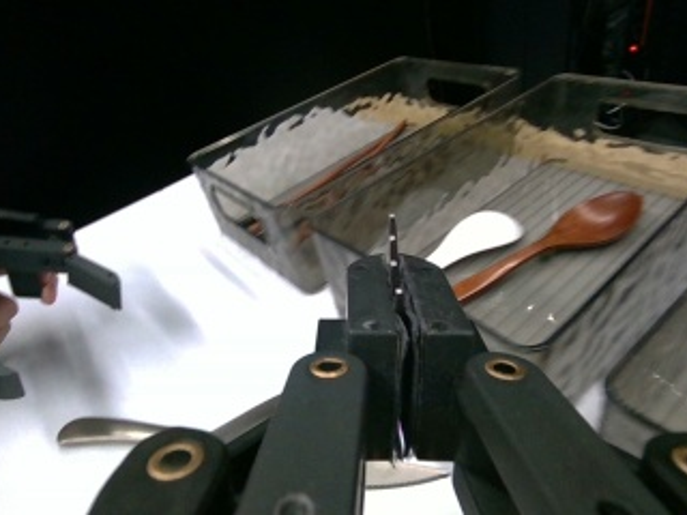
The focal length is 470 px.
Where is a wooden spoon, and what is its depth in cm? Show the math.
Position in the image: (600, 219)
Edges: (484, 268), (641, 204)
Apparent size = sqrt((641 - 484)^2 + (268 - 204)^2) = 170 px
Real size: about 11.3 cm
Distance from the camera = focal length * real size / apparent size = 470 * 11.3 / 170 = 31.2 cm
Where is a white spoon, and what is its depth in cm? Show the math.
Position in the image: (486, 230)
Edges: (436, 249), (515, 220)
Apparent size = sqrt((515 - 436)^2 + (249 - 220)^2) = 84 px
Real size: about 6.2 cm
Distance from the camera = focal length * real size / apparent size = 470 * 6.2 / 84 = 34.7 cm
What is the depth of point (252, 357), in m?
0.306
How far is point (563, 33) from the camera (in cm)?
121.0
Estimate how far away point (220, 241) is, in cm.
42.9
